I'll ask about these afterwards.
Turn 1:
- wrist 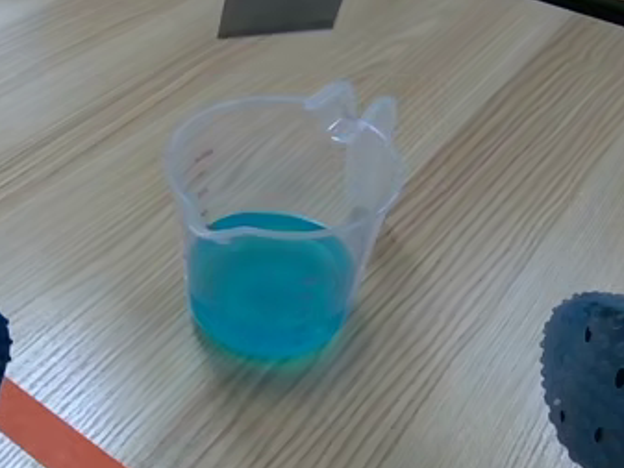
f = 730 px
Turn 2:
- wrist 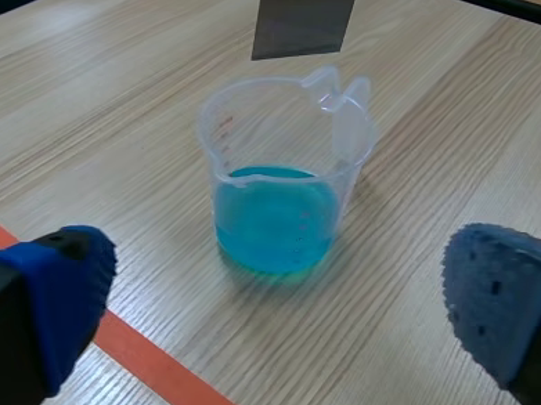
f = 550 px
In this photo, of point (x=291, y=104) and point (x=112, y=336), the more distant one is point (x=291, y=104).
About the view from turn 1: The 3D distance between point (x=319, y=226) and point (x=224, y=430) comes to 4.5 inches.
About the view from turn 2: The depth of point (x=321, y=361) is 11.2 inches.
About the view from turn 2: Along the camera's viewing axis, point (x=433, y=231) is 14.2 inches out.
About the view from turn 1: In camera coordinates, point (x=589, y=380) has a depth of 4.0 inches.
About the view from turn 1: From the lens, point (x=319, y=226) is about 14.2 inches away.
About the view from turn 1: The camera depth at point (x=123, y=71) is 19.5 inches.
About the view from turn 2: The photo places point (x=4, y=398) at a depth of 3.4 inches.
